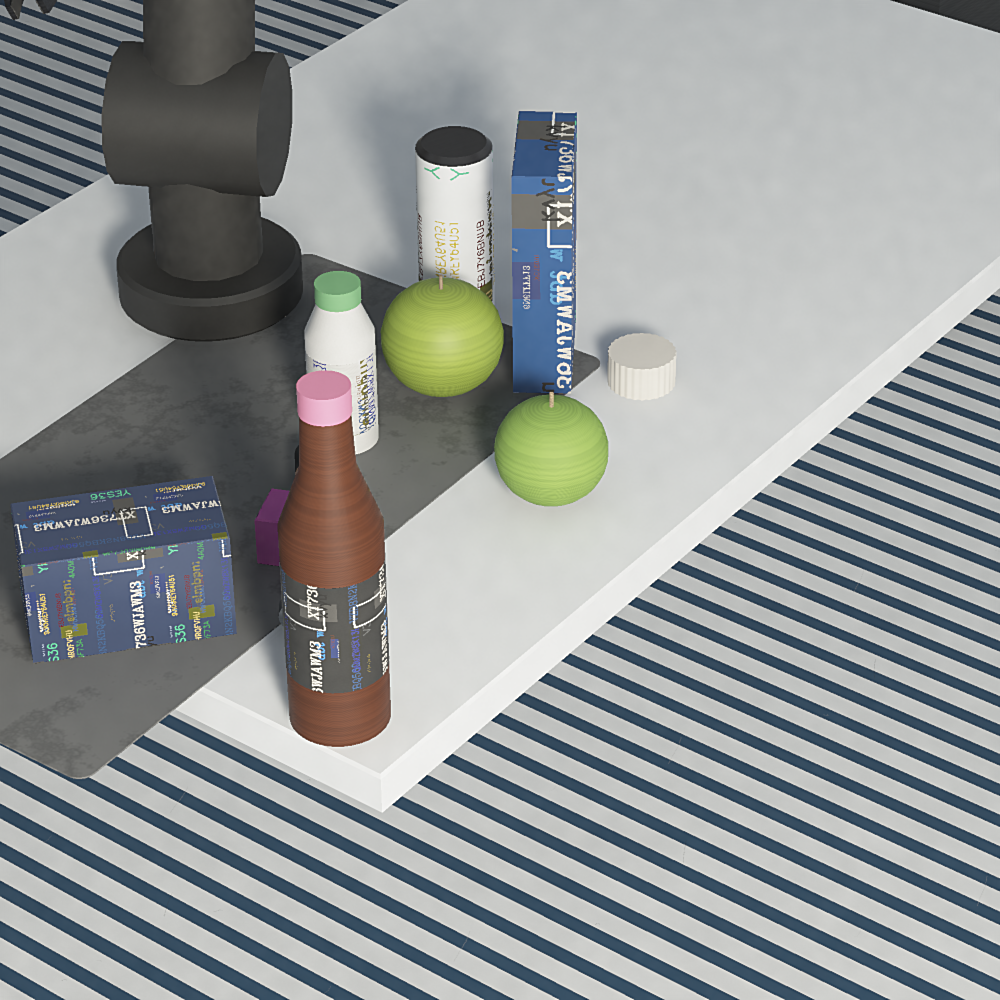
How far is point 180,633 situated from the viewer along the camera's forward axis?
6.131ft

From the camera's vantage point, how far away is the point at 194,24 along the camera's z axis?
2.06m

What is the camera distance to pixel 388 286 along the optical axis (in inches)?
87.07

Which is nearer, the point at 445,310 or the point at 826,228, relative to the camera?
the point at 445,310

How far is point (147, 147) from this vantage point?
208.4 centimetres

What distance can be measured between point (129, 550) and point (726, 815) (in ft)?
3.21

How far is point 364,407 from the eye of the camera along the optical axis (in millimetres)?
2021

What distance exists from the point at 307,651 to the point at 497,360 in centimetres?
38.3

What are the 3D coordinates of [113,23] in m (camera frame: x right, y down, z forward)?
(-0.494, -0.609, 3.944)

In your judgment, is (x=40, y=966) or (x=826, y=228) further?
(x=40, y=966)

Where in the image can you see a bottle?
[333, 578]

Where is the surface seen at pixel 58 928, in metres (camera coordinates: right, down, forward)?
(-0.368, 0.357, 2.570)

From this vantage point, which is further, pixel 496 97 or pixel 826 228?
pixel 496 97

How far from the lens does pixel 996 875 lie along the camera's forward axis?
102.85 inches

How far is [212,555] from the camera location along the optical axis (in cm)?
184.2

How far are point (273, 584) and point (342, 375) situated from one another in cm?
26.4

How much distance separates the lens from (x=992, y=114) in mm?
2418

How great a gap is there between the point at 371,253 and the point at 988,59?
0.57 meters

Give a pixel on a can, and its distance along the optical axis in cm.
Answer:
(455, 206), 210.7 cm
